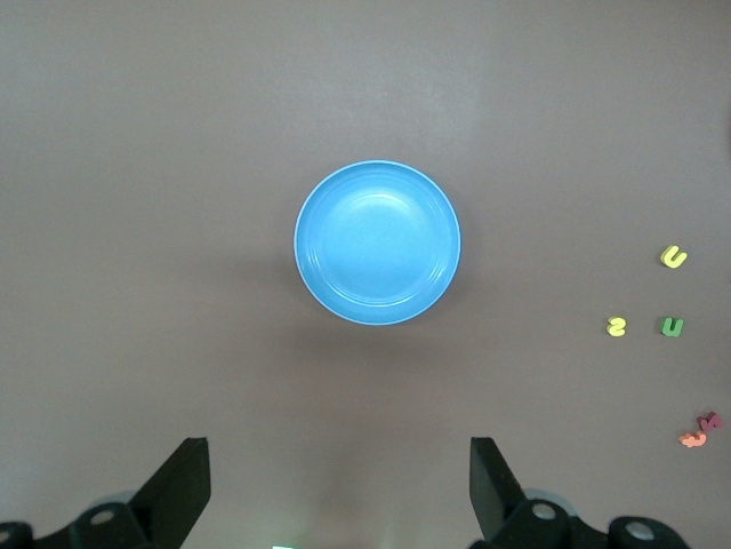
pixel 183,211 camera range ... 54.3 cm
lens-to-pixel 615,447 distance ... 60.7 cm
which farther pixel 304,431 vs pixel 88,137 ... pixel 304,431
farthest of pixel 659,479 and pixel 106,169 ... pixel 659,479
